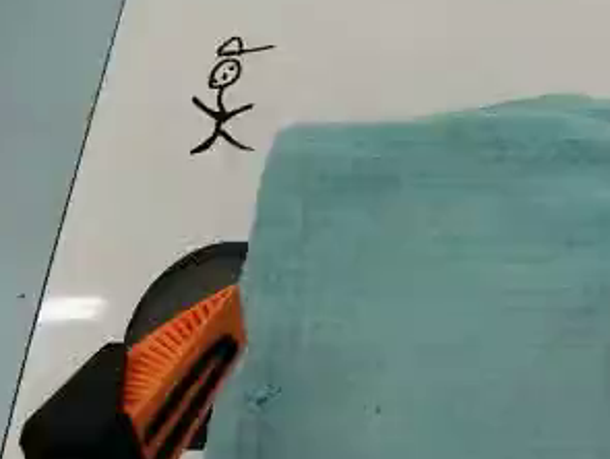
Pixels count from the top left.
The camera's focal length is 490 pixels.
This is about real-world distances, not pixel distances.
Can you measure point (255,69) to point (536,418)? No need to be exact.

0.22m.

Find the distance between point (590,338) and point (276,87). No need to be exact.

0.20m.

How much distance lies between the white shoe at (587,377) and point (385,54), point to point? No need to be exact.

I don't see a white shoe.

